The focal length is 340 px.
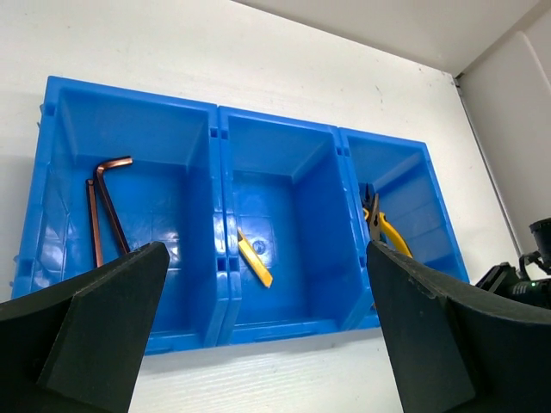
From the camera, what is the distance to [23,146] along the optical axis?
0.363 meters

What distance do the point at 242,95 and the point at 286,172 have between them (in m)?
0.146

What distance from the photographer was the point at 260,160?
444 mm

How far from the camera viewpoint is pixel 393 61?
2.408ft

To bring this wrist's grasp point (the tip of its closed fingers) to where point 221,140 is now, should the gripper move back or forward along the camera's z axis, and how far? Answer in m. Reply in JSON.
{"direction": "forward", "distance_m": 0.188}

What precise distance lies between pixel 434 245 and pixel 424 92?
1.448 ft

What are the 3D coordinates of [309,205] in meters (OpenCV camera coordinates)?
(0.042, -0.008, 0.447)

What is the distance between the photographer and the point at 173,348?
301mm

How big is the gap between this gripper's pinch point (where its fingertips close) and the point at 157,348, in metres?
0.206

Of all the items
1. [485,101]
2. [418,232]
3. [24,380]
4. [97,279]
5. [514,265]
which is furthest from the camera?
[485,101]

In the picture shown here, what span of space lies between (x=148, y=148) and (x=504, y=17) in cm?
78.5

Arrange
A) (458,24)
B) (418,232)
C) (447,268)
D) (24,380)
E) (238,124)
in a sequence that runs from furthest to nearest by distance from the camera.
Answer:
(458,24) > (418,232) > (447,268) > (238,124) > (24,380)

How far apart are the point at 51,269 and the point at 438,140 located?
2.268 feet

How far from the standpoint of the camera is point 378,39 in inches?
28.08

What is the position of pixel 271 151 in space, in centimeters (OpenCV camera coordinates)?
(-0.8, -7.5, 42.7)

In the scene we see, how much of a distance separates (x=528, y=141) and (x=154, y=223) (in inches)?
30.12

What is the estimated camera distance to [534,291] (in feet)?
1.322

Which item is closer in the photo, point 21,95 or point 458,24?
point 21,95

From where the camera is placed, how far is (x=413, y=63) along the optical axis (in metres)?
0.768

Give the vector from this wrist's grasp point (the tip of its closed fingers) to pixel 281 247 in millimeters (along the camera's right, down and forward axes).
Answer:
(11, 31, 297)

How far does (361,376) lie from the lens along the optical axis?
0.425m

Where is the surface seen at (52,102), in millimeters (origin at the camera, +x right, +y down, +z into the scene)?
(-192, -92, 283)

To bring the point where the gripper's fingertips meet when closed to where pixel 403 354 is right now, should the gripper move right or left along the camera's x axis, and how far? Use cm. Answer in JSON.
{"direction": "right", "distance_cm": 4.7}

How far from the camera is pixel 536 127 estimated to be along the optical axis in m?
0.695

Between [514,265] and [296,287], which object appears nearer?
[296,287]

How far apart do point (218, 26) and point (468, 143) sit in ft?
1.879

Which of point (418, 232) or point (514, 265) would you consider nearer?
point (418, 232)
